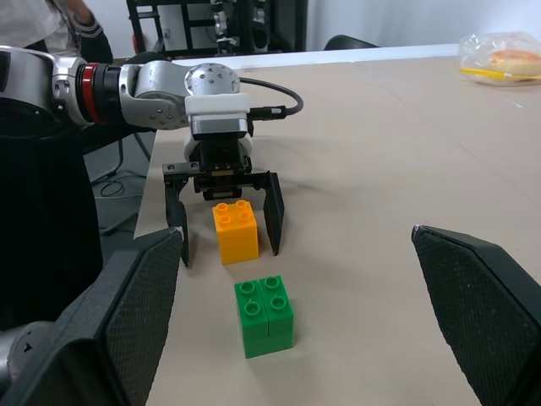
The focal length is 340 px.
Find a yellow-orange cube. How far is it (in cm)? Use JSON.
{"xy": [234, 230], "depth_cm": 24.2}
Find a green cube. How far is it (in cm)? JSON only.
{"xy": [265, 315], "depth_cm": 18.1}
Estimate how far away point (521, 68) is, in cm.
60.7
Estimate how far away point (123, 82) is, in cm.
30.8
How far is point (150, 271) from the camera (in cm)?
7.5
